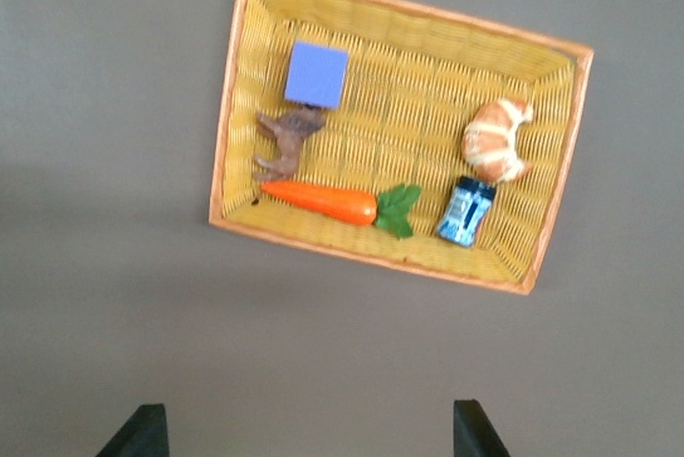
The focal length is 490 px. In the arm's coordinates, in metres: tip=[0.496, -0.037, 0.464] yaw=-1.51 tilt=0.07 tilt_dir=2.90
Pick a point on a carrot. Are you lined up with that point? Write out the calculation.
Carrot: at (355, 207)
Where the gripper would land: (339, 215)
Offset right in the picture ~ 0.019 m
Offset up in the picture ~ 0.011 m
Picture right, in the arm's axes = (cos(yaw), sin(yaw)) = (cos(-1.51), sin(-1.51)) = (0.061, -0.998)
Picture up, in the arm's axes = (-sin(yaw), cos(yaw)) = (0.998, 0.061)
Move = offset right * picture right + offset up * picture up = 0.019 * (0.061, -0.998) + 0.011 * (0.998, 0.061) = (0.012, -0.018) m
New position = tip + move = (0.496, -0.037) + (0.012, -0.018) = (0.508, -0.055) m
Length of the move = sqrt(0.012**2 + (-0.018)**2) = 0.022 m
Lined up (within 0.02 m)? 0.022 >= 0.02, so no
